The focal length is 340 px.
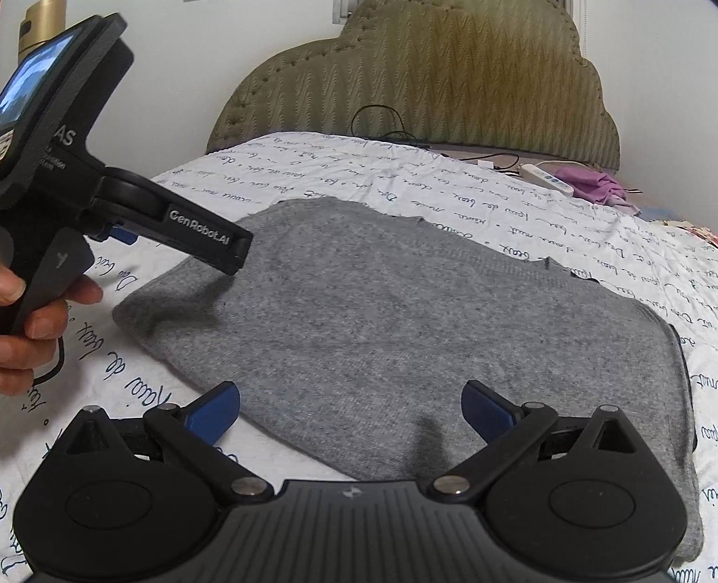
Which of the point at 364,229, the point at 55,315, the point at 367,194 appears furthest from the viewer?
the point at 367,194

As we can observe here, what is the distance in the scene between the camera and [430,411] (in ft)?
0.584

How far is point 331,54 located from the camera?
0.828 meters

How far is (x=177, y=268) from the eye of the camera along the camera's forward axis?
0.260 m

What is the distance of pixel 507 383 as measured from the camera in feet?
0.616

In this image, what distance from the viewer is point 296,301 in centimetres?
24.5

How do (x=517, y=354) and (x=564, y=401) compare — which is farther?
(x=517, y=354)

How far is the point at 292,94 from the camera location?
85.9 centimetres

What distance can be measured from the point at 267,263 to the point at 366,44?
3.007 feet

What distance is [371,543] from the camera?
0.042 meters

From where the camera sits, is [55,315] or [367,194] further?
[367,194]

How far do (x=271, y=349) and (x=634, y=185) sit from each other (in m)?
2.284

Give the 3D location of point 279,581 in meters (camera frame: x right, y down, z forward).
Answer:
(-0.011, 0.039, 0.033)

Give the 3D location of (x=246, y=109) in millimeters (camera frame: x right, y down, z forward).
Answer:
(-313, -513, 837)

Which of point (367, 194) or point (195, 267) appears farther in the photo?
point (367, 194)

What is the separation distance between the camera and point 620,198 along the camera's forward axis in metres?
0.764

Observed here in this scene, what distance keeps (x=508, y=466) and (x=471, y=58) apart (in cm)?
129.2

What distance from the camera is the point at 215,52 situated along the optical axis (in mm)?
732

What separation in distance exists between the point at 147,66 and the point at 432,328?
3.310 feet

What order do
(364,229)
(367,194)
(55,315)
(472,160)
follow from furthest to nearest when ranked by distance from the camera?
1. (472,160)
2. (367,194)
3. (364,229)
4. (55,315)

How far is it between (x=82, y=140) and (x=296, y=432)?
0.571 ft

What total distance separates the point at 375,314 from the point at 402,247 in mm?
95

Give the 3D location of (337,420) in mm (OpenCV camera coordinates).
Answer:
(-11, 66, 169)
